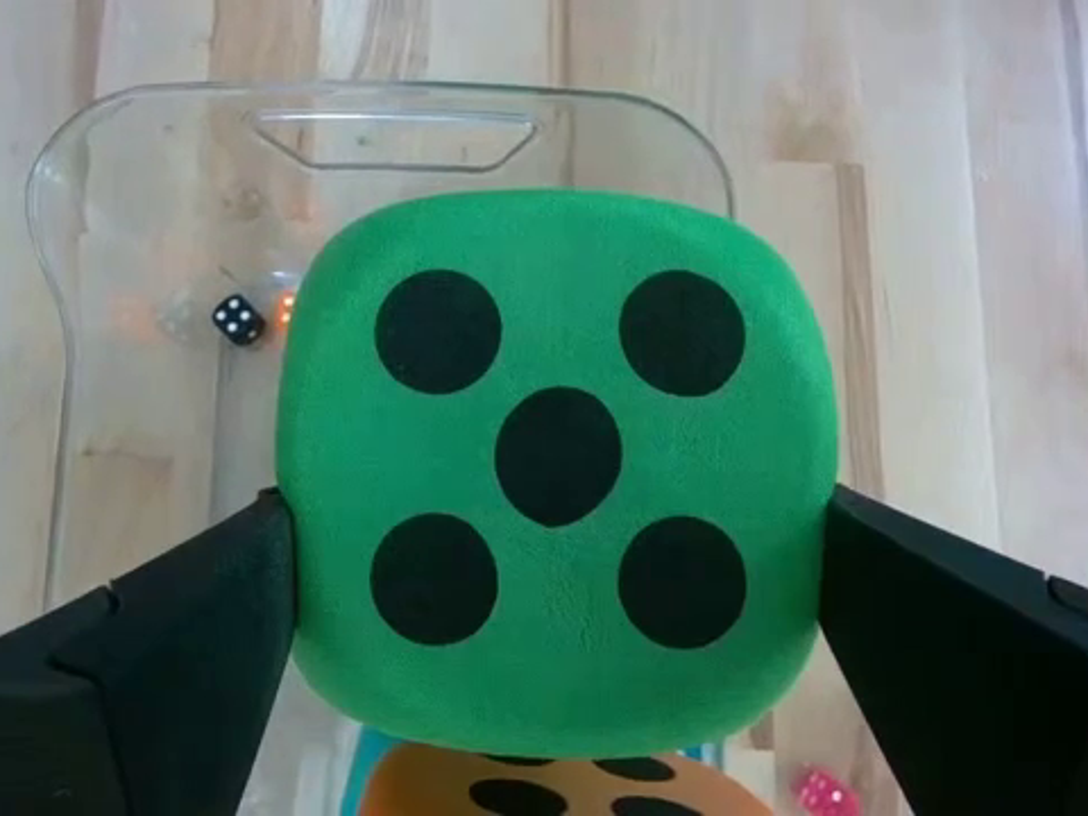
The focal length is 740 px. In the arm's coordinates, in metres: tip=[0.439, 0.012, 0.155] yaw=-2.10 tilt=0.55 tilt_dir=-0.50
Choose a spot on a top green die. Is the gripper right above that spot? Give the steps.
Top green die: pixel (558, 463)
Spot straight below the gripper: (569, 534)
Error right in the picture ≈ -0.002 m
Error up in the picture ≈ 0.009 m
Picture right, in the arm's axes = (cos(yaw), sin(yaw)) = (cos(-2.10), sin(-2.10)) = (-0.505, -0.863)
Picture up, in the arm's axes = (-sin(yaw), cos(yaw)) = (0.863, -0.505)
Move = error right × picture right + error up × picture up = -0.002 × (-0.505, -0.863) + 0.009 × (0.863, -0.505) = (0.009, -0.003) m
New position = tip + move = (0.439, 0.012) + (0.009, -0.003) = (0.448, 0.009) m
Distance to move = √(0.009² + (-0.003)²) = 0.009 m
Lined up (within 0.02 m)? 0.009 < 0.02, so yes
